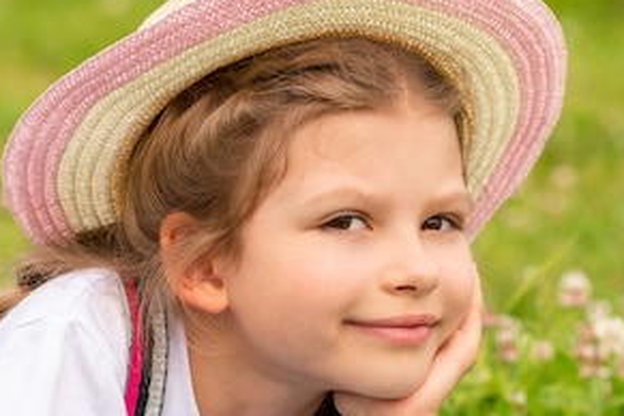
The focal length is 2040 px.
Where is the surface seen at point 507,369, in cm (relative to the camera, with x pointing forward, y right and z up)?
(394, 38, -31)

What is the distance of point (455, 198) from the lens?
2.68m

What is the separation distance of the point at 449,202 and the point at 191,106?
38 cm

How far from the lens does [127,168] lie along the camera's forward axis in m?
2.88

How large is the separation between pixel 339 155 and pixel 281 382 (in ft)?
1.20

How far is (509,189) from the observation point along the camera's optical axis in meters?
3.17

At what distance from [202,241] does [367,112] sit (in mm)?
286

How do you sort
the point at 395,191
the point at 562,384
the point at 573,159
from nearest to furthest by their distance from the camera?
the point at 395,191, the point at 562,384, the point at 573,159

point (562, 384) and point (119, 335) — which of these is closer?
point (119, 335)

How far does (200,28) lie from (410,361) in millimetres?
511

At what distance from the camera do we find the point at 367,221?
2.62 m

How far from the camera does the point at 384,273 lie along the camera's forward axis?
8.44 feet

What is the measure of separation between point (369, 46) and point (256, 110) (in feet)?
0.61

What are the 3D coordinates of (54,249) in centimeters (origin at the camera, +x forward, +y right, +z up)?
(300, -38, -6)

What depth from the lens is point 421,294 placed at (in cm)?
261

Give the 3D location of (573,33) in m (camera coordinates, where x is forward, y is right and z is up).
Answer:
(9.89, 1.27, 0.85)

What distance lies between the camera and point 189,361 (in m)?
2.86

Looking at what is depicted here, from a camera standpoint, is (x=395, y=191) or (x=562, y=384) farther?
(x=562, y=384)

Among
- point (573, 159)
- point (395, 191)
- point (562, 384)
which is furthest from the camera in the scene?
point (573, 159)

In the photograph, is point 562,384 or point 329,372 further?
point 562,384

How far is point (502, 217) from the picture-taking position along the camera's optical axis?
6400 millimetres

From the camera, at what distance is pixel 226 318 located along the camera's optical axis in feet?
9.25

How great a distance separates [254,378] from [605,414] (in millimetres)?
1011
